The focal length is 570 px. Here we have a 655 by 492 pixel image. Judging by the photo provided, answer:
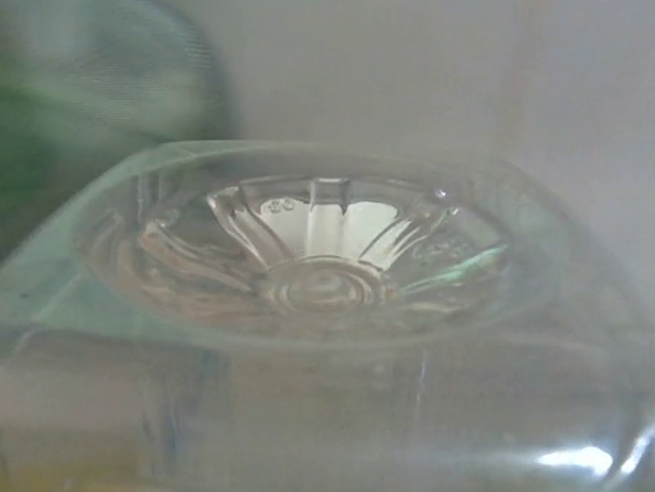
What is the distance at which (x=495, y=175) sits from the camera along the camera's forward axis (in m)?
0.231

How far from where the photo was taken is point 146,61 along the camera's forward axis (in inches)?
11.10

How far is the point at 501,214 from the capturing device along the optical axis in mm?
230

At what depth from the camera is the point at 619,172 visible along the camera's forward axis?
0.205 metres

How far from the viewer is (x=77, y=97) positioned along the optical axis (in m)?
0.236

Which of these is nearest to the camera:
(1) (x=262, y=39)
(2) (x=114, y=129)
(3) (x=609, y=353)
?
(3) (x=609, y=353)

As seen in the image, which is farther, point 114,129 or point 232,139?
point 232,139

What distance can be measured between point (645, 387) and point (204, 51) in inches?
10.54

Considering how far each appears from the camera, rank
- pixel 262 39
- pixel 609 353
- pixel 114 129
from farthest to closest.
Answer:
pixel 262 39 → pixel 114 129 → pixel 609 353

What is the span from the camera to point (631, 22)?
0.666 feet

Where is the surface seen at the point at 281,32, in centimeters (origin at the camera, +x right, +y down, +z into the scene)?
(-2.4, -10.7, 29.2)

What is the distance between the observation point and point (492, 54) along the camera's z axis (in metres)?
0.231

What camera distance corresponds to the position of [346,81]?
0.889 feet

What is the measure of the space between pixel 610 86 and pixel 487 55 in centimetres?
4.7

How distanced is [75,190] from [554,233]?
0.639 ft

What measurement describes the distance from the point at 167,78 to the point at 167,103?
1.6cm

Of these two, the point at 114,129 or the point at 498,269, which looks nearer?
the point at 498,269

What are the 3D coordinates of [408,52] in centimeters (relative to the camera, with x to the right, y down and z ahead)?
(3.4, -8.3, 25.2)

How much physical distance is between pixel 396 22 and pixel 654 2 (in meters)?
0.097

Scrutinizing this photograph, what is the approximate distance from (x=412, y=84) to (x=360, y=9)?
1.81 inches

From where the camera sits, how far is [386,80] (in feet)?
0.847

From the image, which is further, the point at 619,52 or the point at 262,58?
the point at 262,58

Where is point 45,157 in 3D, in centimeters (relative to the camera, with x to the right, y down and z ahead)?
(-11.4, -3.6, 22.4)
